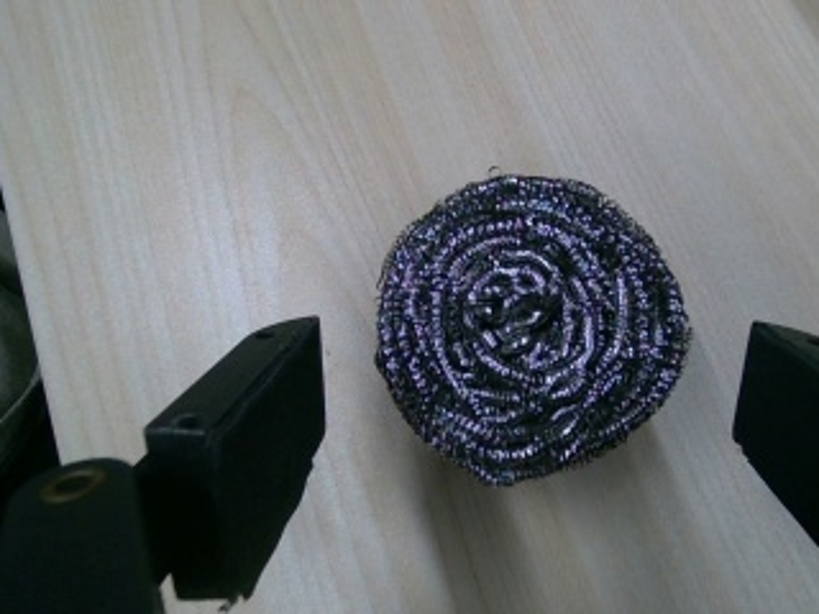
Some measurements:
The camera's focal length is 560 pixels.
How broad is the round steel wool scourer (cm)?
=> about 5.6 cm
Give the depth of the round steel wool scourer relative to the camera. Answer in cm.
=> about 9.6 cm
